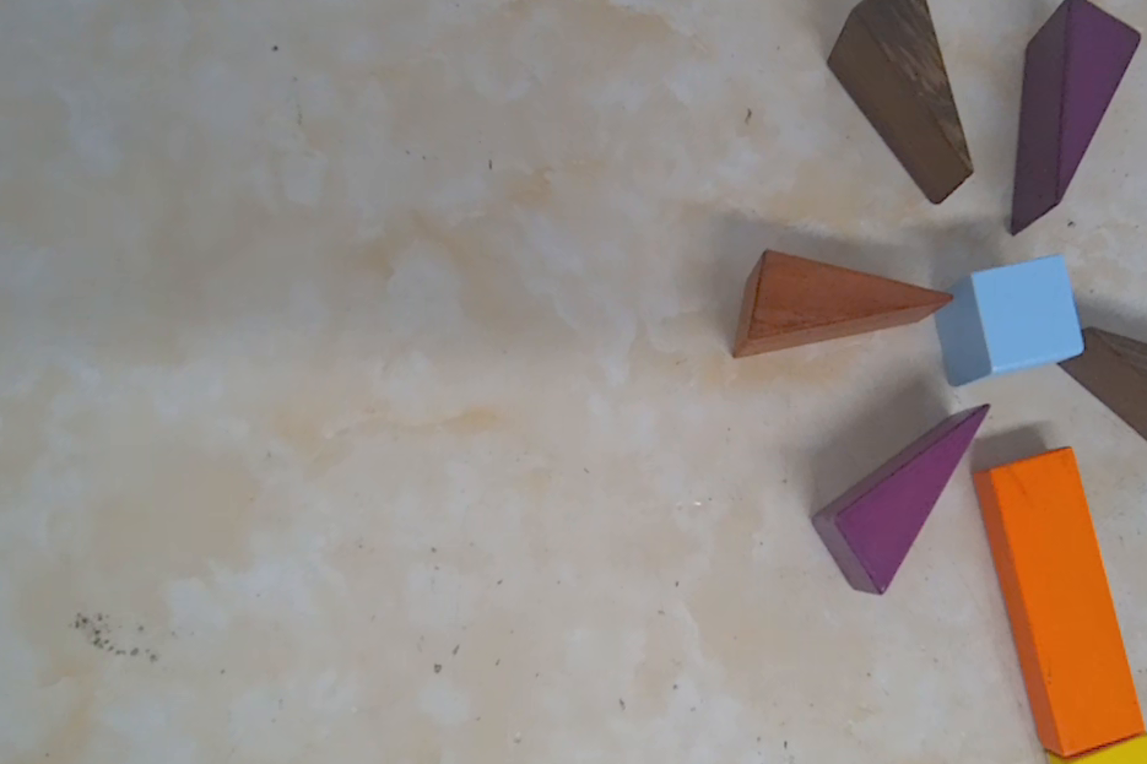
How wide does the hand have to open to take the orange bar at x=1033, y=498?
1.3 inches

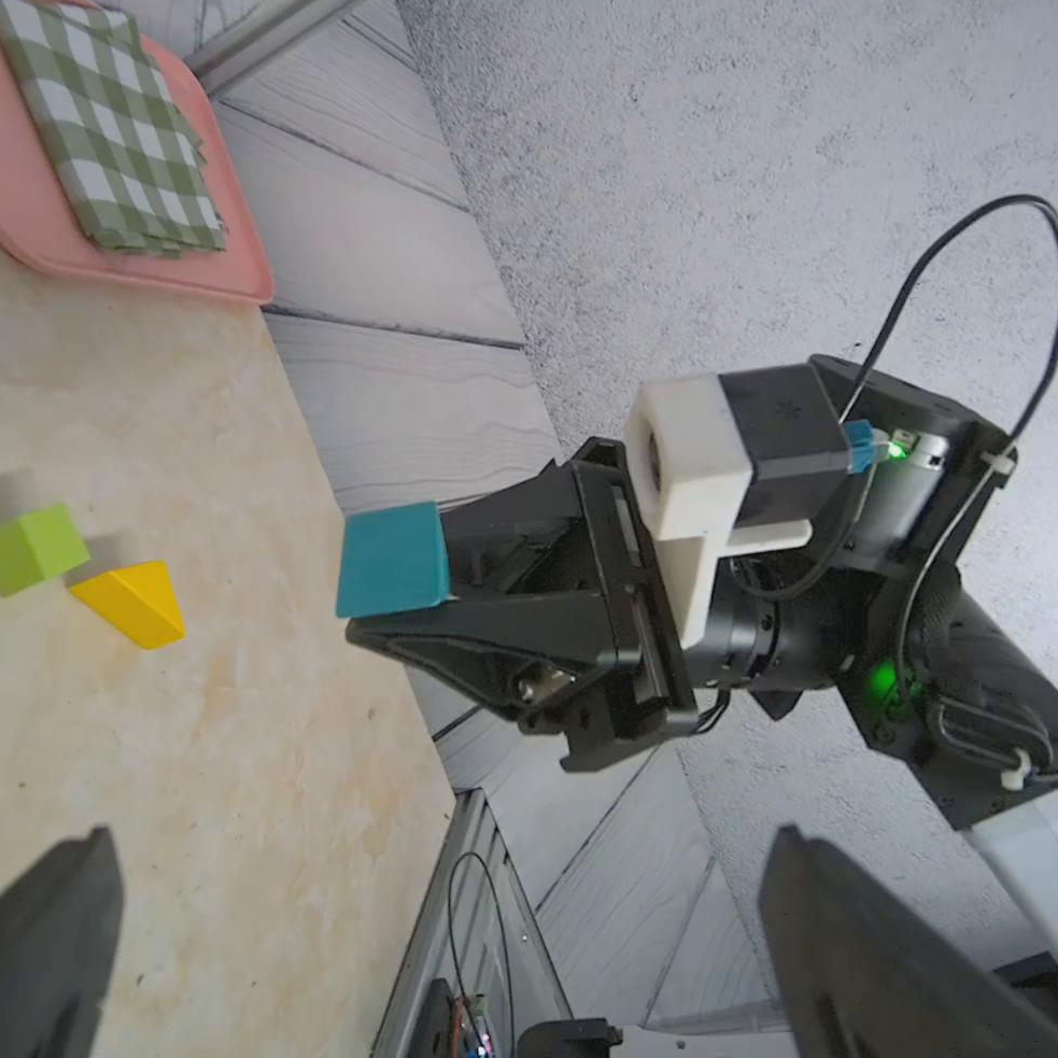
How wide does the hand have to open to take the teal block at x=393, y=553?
1.2 inches

